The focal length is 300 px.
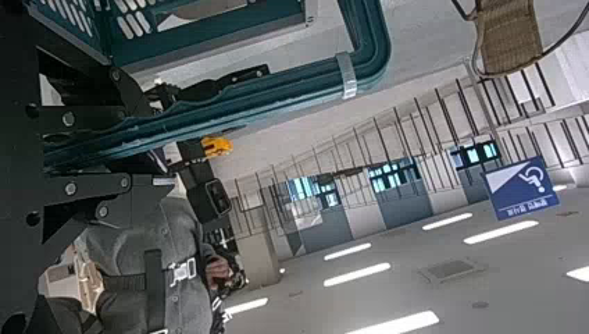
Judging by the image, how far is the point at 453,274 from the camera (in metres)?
4.02

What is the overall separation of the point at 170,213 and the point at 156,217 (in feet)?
0.15

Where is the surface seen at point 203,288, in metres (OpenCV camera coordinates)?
(-0.321, 0.408, 1.037)

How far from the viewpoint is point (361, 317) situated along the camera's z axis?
12.186ft

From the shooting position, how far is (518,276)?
3.38 meters

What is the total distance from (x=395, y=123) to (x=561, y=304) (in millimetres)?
2841

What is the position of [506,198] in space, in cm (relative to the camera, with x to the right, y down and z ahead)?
(230.2, 30.4, 328.2)

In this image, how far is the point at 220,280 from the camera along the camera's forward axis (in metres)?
1.05

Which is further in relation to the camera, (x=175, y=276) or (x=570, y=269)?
(x=570, y=269)

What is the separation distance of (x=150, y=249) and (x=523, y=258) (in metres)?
4.47

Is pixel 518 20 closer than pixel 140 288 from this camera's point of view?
No

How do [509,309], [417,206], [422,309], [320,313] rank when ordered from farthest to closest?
[417,206], [320,313], [422,309], [509,309]

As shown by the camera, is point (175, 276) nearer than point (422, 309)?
Yes

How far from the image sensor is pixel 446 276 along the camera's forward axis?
402.4 centimetres

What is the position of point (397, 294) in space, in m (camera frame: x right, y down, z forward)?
(1.354, 1.653, 4.005)

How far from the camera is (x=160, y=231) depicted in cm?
94.0

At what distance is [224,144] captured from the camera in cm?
343.7

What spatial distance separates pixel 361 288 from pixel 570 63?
4130mm

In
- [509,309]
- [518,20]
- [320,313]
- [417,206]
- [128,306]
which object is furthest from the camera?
[417,206]

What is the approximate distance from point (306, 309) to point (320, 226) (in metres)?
3.41

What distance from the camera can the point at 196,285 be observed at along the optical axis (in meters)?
1.02

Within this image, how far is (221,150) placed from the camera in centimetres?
346.8

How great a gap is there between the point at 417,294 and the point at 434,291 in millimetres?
204
